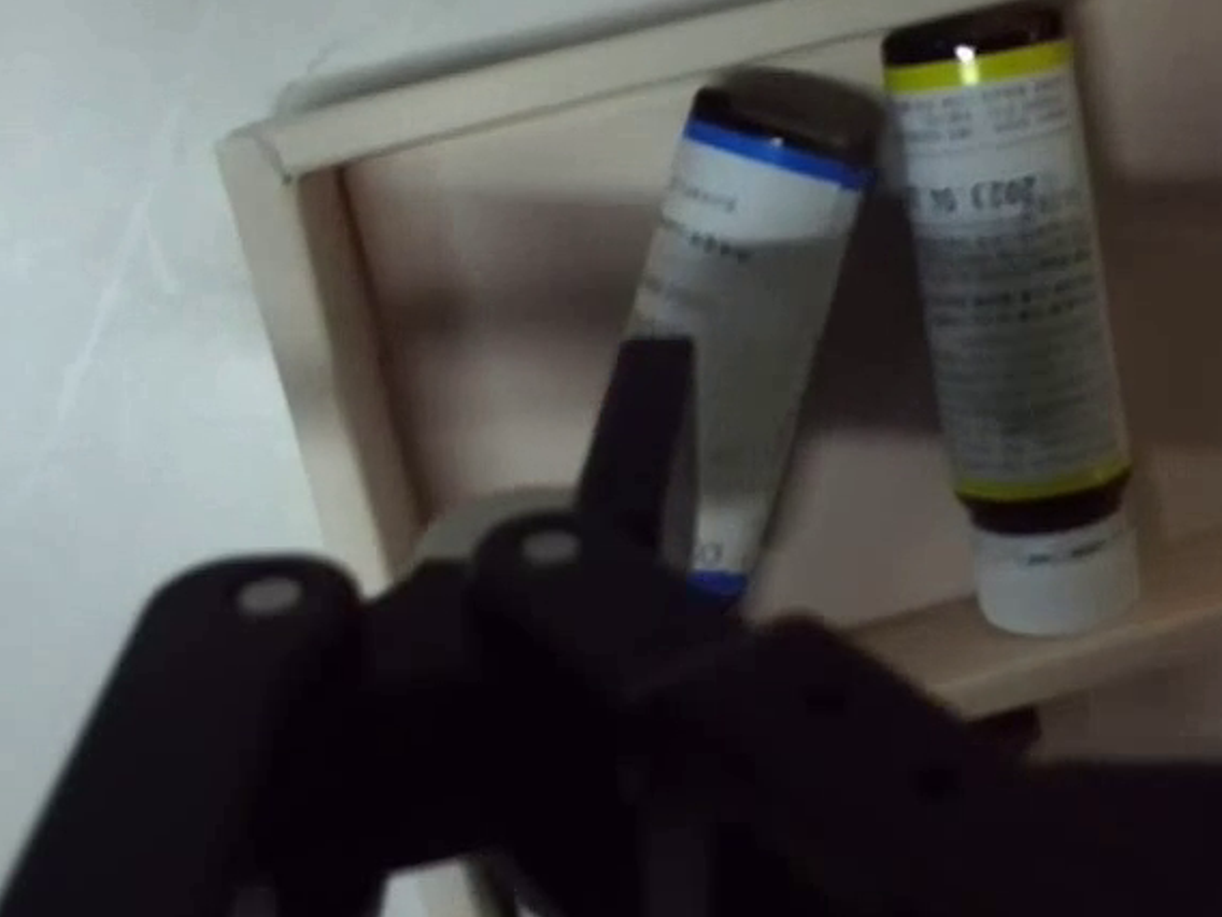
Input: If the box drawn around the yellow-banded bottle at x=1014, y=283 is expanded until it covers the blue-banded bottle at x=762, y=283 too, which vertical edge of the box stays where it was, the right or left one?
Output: right
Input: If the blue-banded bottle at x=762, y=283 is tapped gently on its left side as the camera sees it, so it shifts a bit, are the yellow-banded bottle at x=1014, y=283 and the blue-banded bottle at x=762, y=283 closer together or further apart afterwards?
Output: closer together
